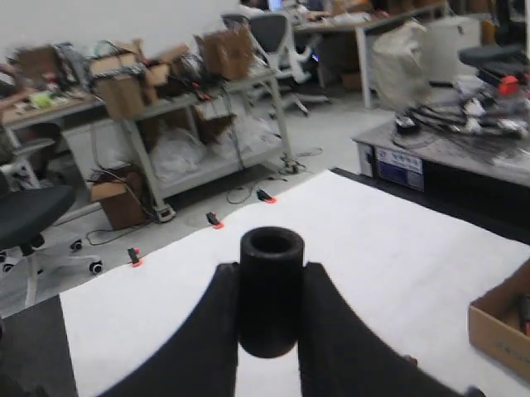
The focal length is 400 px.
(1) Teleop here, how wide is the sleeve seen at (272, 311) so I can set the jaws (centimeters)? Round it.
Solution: 2 centimeters.
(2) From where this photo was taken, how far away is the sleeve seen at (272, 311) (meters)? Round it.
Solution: 0.11 meters.
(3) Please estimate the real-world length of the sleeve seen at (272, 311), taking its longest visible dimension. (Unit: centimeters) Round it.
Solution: 4 centimeters.
